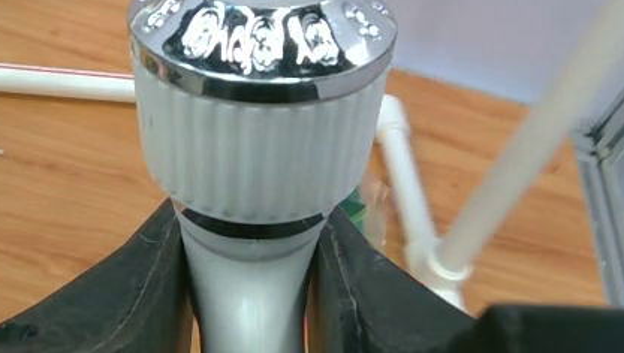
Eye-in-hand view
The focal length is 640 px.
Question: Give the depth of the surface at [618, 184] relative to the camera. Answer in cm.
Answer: 72.6 cm

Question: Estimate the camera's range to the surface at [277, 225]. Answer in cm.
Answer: 9.7 cm

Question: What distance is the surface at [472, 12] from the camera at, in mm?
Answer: 691 mm

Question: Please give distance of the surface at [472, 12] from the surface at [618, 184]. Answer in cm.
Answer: 24.4 cm

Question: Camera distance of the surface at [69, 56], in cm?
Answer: 60.0 cm

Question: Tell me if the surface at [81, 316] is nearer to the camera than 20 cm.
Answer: Yes

